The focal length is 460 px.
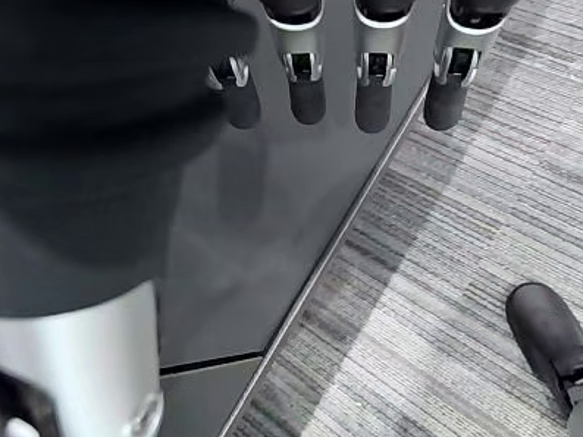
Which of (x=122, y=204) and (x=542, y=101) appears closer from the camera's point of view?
(x=122, y=204)

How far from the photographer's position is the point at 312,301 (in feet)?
1.989

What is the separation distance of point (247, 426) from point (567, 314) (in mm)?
410

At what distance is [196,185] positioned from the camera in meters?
0.213

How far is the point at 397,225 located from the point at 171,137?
541 millimetres

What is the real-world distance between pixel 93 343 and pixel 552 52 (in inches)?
25.74

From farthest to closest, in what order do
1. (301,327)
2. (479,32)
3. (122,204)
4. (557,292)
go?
(301,327) → (557,292) → (479,32) → (122,204)

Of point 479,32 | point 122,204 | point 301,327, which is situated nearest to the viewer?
point 122,204

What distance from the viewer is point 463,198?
562mm

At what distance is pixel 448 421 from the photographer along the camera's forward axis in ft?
1.665

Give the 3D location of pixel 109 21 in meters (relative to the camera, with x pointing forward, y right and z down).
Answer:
(0.056, -0.021, -0.023)

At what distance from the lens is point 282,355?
1.981ft

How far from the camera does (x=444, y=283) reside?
546mm

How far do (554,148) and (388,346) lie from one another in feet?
1.038

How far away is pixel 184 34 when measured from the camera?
0.063 meters

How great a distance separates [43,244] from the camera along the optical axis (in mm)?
67

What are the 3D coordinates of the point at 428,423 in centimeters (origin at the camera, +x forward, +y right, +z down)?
(51.5, 15.7, 23.7)

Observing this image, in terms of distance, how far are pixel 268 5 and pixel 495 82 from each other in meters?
0.540

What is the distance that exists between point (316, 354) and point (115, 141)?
557mm

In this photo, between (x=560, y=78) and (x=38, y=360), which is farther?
(x=560, y=78)

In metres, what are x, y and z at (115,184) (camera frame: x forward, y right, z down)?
(0.067, -0.024, -0.005)

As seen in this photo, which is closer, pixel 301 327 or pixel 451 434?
pixel 451 434

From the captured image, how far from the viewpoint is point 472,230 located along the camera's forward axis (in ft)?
1.798
